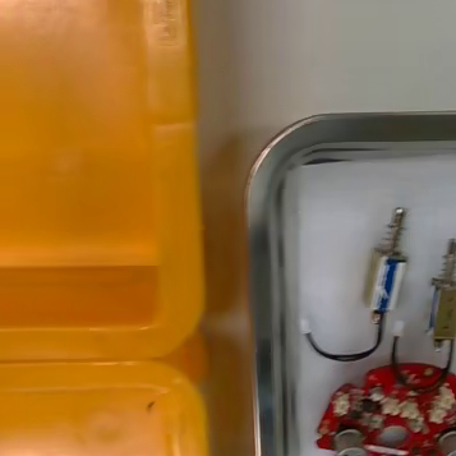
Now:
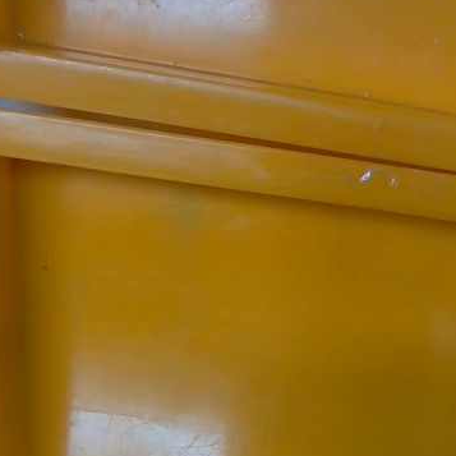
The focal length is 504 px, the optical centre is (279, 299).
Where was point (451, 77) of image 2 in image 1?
out of view
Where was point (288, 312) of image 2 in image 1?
out of view
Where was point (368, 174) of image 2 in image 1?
out of view
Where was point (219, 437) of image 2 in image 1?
out of view
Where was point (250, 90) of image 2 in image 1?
out of view
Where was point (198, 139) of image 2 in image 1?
out of view
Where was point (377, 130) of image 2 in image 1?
out of view
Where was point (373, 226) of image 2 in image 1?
out of view
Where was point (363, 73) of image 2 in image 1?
out of view
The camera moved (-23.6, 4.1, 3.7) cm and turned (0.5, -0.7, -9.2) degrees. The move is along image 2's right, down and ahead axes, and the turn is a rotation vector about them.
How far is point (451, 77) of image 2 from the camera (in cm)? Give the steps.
Same point in image 1: out of view, so can't triangulate
Depth ≈ 21.3 cm
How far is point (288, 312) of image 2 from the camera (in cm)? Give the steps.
Same point in image 1: out of view, so can't triangulate
Depth ≈ 25.2 cm
